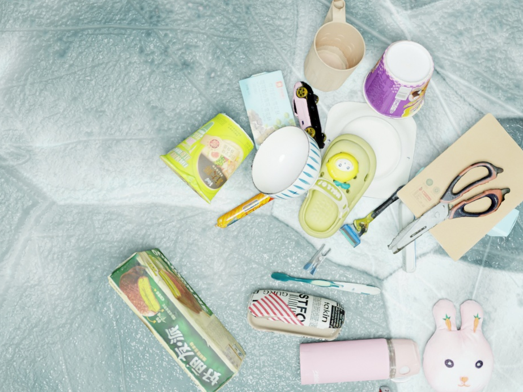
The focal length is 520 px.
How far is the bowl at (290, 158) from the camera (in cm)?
81.2
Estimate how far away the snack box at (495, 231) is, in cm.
88.7
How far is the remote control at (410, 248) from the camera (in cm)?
89.0
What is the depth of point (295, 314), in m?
0.832
